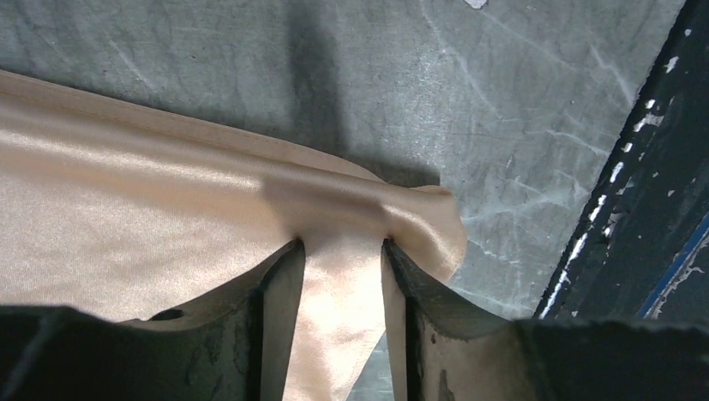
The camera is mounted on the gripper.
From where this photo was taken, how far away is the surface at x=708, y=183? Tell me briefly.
About 16.3 centimeters from the camera.
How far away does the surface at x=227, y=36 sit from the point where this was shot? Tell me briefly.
Depth: 10.8 centimeters.
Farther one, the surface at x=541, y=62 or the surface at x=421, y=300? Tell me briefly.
The surface at x=541, y=62, by depth.
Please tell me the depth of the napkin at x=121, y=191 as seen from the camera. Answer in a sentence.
The camera is 12.4 centimeters from the napkin at x=121, y=191.
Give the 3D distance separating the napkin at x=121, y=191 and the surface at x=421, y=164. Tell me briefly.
roughly 10.6 centimeters
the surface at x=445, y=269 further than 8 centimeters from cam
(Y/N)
Y
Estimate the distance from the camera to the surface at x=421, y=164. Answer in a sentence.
I'd say 14.0 centimeters.
